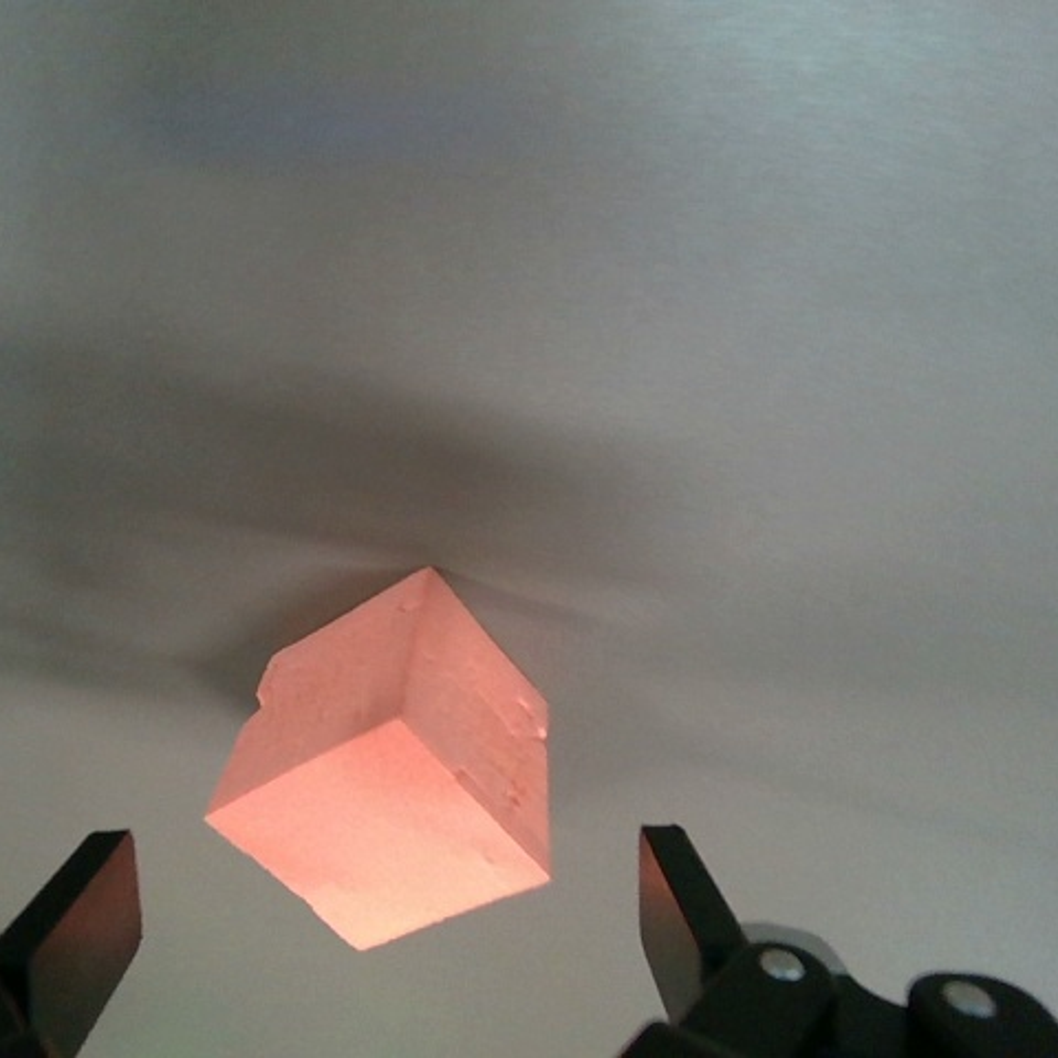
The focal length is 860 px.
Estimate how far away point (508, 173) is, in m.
0.181
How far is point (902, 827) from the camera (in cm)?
27.0
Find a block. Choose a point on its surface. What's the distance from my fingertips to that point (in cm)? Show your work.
Where the fingertips would meet: at (390, 843), depth ≈ 16.4 cm
Block: at (384, 783), depth ≈ 19.0 cm
Forward = object depth - fingertip depth = 19.0 - 16.4 = 2.6 cm
Right of the fingertips ≈ -0.3 cm
Down from the fingertips ≈ -0.4 cm
Distance = sqrt(forward^2 + right^2 + down^2) = sqrt(2.6^2 + (-0.3)^2 + (-0.4)^2) = 2.6 cm
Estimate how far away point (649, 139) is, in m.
0.175
